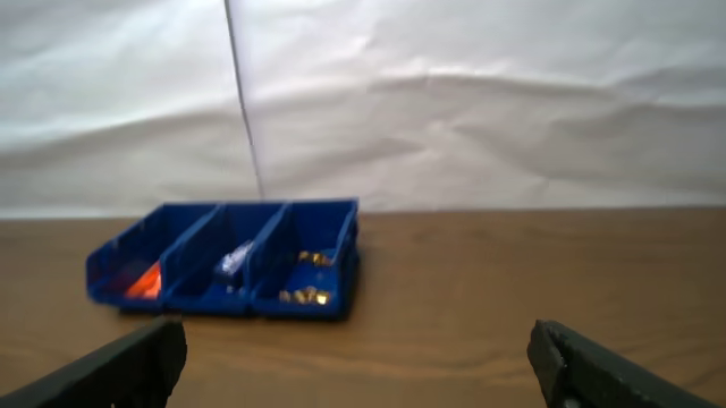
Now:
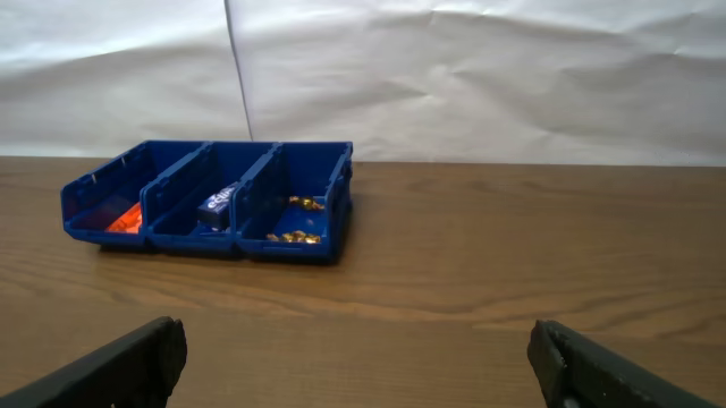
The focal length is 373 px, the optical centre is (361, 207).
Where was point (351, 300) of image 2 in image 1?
[361, 358]
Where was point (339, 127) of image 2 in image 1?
[345, 181]
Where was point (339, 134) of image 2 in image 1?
[345, 188]
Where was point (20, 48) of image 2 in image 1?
[51, 121]
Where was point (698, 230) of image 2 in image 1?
[699, 273]
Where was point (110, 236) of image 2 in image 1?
[130, 299]
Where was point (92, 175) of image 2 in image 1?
[114, 241]
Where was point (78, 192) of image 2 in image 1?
[101, 258]
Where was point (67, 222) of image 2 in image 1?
[90, 289]
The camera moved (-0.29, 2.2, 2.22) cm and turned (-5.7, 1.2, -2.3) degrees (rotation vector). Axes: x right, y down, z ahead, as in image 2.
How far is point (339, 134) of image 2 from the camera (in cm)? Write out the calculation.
In image 1: (345, 188)
Lens distortion: small
With the camera's turn undone = (345, 188) rotated by (5.7, -1.2, 2.3) degrees = (338, 150)
Shift in y = 150 - 134 = 16 px
Pixels from centre = 150 - 207 = -57 px
Depth = (focal length × move down - pixels from centre × move ahead) / shift = (373 × 2.2 - (-57) × 2.22) / 16 = (820.6 - (-126.54)) / 16 = 947.14 / 16 = 59.2 cm
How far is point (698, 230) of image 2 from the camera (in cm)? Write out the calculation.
In image 1: (699, 273)
Lens distortion: small
With the camera's turn undone = (699, 273) rotated by (5.7, -1.2, 2.3) degrees = (678, 247)
Shift in x = 678 - 698 = -20 px
Pixels from centre = 678 - 361 = 317 px
Depth = (focal length × move right - pixels from centre × move ahead) / shift = (373 × (-0.29) - 317 × 2.22) / (-20) = (-108.17 - 703.74) / (-20) = -811.91 / (-20) = 40.6 cm
